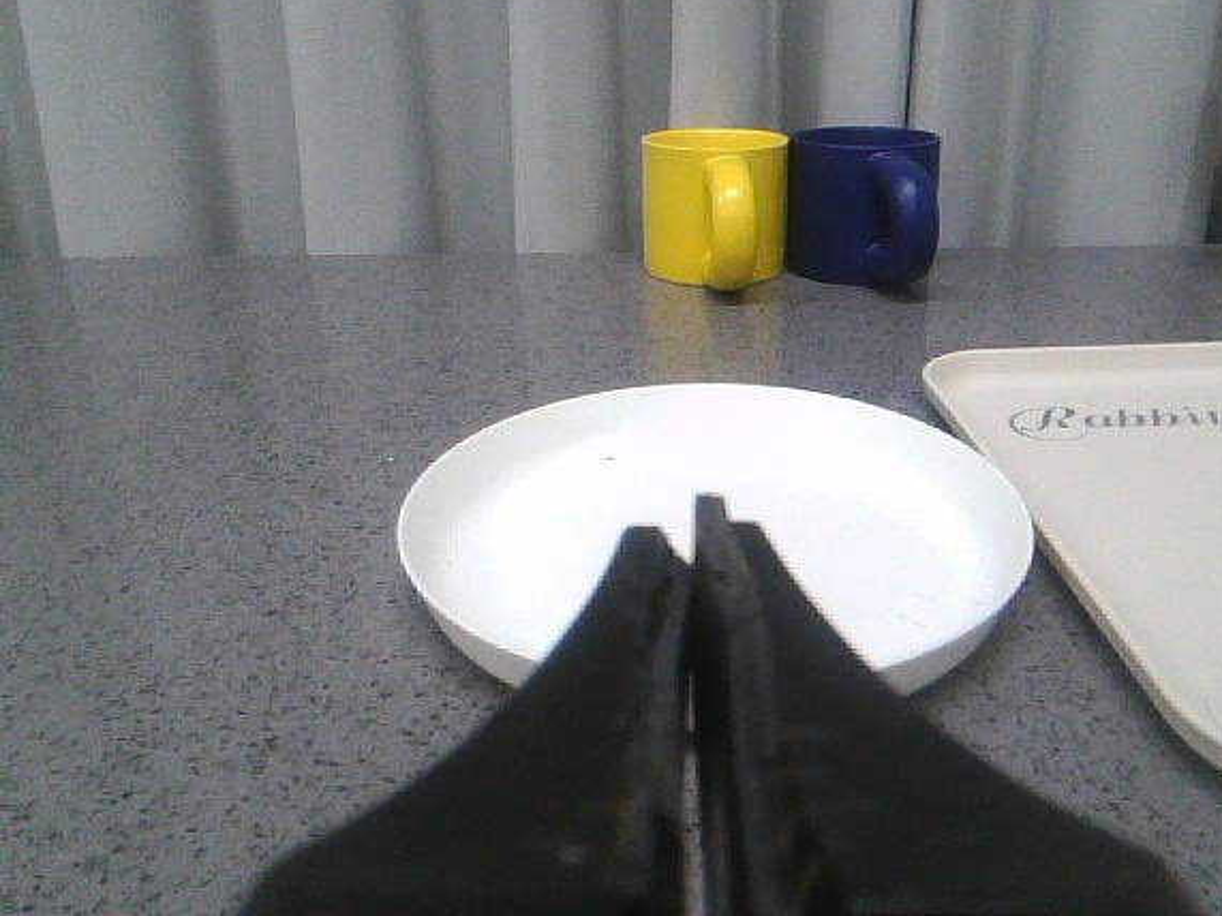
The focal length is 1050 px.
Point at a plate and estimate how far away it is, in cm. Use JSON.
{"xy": [891, 521], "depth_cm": 33.8}
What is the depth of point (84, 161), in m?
0.661
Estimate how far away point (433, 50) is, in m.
0.681
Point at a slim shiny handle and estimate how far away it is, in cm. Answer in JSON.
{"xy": [730, 262], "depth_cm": 56.8}
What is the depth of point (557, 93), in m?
0.662
